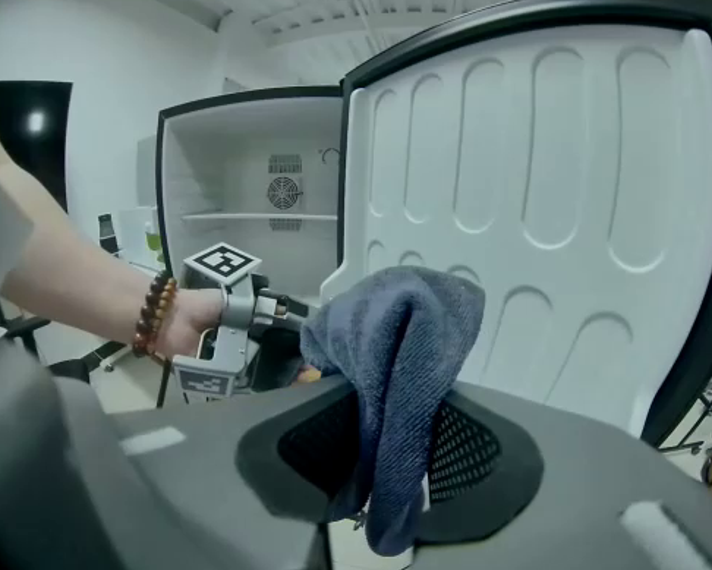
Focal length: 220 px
(1) Now determine: the cloth at [399, 337] or pixel [425, 260], which is farther from the camera?
Solution: Pixel [425, 260].
(2) Which one's nearer, pixel [284, 254] or pixel [366, 435]?
Solution: Pixel [366, 435].
(3) quick q: pixel [217, 306] farther from cam than pixel [446, 394]?
Solution: Yes.
(4) 5 cm: is pixel [394, 315] farther than that from the camera?
Solution: Yes.
(5) How far from the cloth at [399, 337] is pixel [284, 254]?
Solution: About 58 cm.
